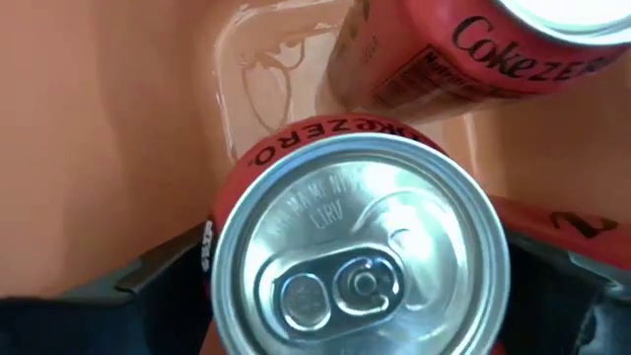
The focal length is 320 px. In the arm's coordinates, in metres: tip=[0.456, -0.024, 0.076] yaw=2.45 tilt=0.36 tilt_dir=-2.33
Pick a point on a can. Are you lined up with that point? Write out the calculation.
Can: pixel (362, 269)
Going straight down, the gripper lands at: (347, 233)
Gap right in the image: about -0.002 m
Gap up in the image: about -0.001 m
Image right, in the arm's axes = (cos(yaw), sin(yaw)) = (cos(2.45), sin(2.45)) = (-0.770, 0.638)
Image up, in the arm's axes = (-sin(yaw), cos(yaw)) = (-0.638, -0.770)
Move = gap right * image right + gap up * image up = -0.002 * (-0.770, 0.638) + (-0.001) * (-0.638, -0.770) = (0.002, -0.001) m
New position = tip + move = (0.456, -0.024) + (0.002, -0.001) = (0.458, -0.025) m
Distance to move = sqrt(0.002^2 + (-0.001)^2) = 0.002 m
Lined up (within 0.02 m)? 0.002 < 0.02, so yes
